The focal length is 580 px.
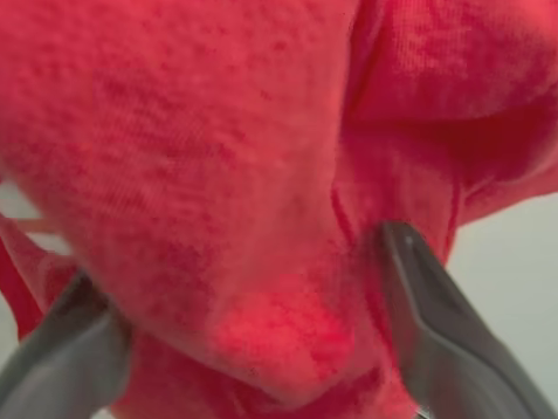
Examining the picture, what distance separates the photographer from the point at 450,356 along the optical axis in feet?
0.26

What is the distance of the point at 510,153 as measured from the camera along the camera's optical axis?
102mm

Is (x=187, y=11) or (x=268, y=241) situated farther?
(x=268, y=241)

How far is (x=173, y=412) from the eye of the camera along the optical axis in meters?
0.11

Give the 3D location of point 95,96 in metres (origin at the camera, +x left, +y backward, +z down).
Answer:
(0.022, -0.066, -0.013)

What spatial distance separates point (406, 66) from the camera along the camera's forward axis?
0.09 metres

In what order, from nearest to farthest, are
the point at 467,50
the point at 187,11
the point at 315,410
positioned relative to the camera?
the point at 187,11
the point at 467,50
the point at 315,410

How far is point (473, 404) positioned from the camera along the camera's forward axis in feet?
0.24

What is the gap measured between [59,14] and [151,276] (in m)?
0.04

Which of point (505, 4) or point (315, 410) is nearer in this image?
point (505, 4)

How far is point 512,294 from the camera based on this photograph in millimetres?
679

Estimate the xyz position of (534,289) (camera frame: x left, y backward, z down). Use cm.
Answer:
(-28.6, -66.7, 9.0)

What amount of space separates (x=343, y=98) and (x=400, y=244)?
0.03 meters

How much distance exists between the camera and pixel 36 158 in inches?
2.60

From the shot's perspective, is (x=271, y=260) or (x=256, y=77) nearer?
(x=256, y=77)

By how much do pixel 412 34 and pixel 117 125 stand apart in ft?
0.15

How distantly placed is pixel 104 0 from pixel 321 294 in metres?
0.06

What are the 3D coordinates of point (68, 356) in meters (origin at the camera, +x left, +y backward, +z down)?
(0.029, -0.078, 0.020)

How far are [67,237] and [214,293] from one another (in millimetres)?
23

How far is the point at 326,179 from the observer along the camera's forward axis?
0.09 meters

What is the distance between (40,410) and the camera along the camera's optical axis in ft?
0.23

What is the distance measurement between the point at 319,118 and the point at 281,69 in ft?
0.04

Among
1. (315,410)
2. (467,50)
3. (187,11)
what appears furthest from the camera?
(315,410)
